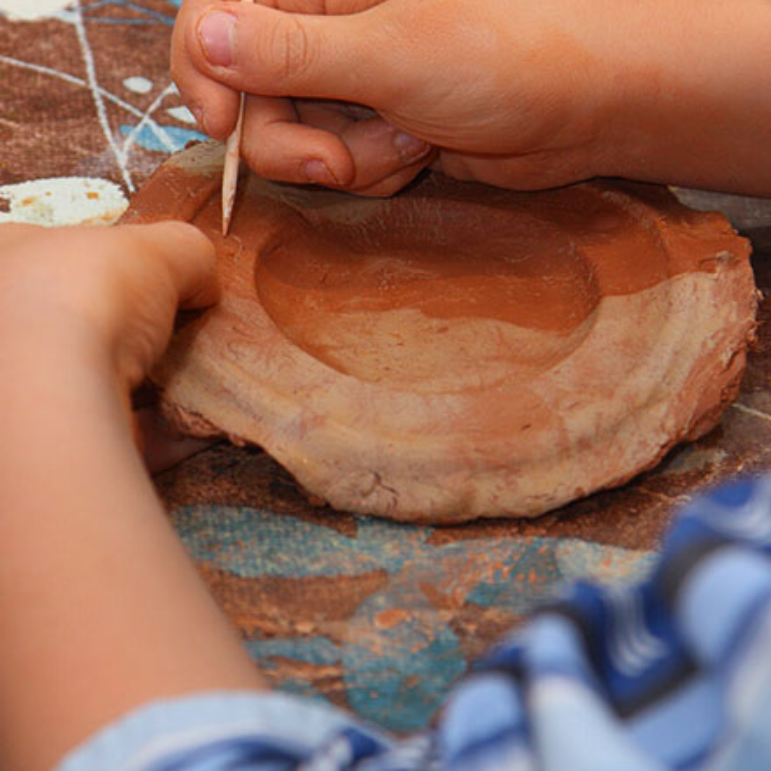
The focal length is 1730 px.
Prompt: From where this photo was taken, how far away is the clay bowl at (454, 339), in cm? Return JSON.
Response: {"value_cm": 42}

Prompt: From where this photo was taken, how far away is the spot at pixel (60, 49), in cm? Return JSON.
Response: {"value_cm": 52}

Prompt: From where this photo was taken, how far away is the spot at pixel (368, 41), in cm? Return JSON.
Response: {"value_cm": 43}

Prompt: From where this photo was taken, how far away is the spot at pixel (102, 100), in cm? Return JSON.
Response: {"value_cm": 51}

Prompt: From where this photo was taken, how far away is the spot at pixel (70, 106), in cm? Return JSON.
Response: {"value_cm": 50}

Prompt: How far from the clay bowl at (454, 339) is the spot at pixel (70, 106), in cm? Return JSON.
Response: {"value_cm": 16}

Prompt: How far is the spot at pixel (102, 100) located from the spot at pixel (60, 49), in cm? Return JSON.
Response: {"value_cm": 3}

